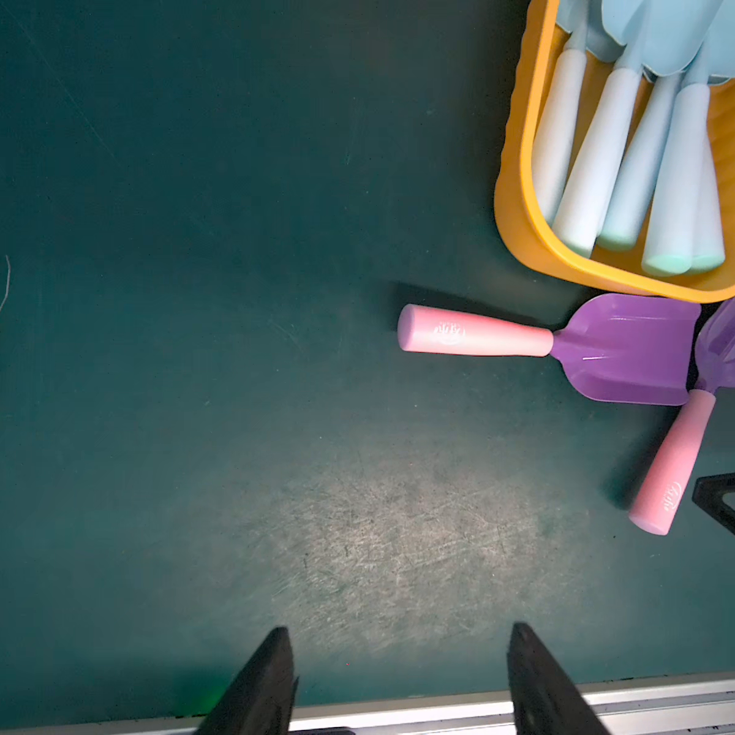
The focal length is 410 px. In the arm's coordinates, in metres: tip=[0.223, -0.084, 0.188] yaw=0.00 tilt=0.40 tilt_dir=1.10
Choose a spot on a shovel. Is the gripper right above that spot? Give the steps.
Shovel: pixel (622, 345)
Going straight down, the gripper lands at: (352, 435)
Offset right in the image ≈ 0.185 m
Offset up in the image ≈ 0.053 m
Image right, in the arm's axes = (cos(yaw), sin(yaw)) = (cos(0.00), sin(0.00)) = (1.000, 0.000)
Image up, in the arm's axes = (-sin(yaw), cos(yaw)) = (0.000, 1.000)
Move = offset right · image right + offset up · image up = 0.185 · (1.000, 0.000) + 0.053 · (0.000, 1.000) = (0.185, 0.053) m
New position = tip + move = (0.223, -0.084) + (0.185, 0.053) = (0.408, -0.031) m
Length of the move = √(0.185² + 0.053²) = 0.192 m
Lined up (within 0.02 m)? 0.192 ≥ 0.02, so no
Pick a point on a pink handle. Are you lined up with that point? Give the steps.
Pink handle: pixel (663, 488)
Going straight down, the gripper lands at: (352, 435)
Offset right in the image ≈ 0.213 m
Offset up in the image ≈ -0.040 m
Image right, in the arm's axes = (cos(yaw), sin(yaw)) = (cos(0.00), sin(0.00)) = (1.000, 0.000)
Image up, in the arm's axes = (-sin(yaw), cos(yaw)) = (0.000, 1.000)
Move = offset right · image right + offset up · image up = 0.213 · (1.000, 0.000) + (-0.040) · (0.000, 1.000) = (0.213, -0.040) m
New position = tip + move = (0.223, -0.084) + (0.213, -0.040) = (0.436, -0.124) m
Length of the move = √(0.213² + (-0.040)²) = 0.217 m
Lined up (within 0.02 m)? 0.217 ≥ 0.02, so no
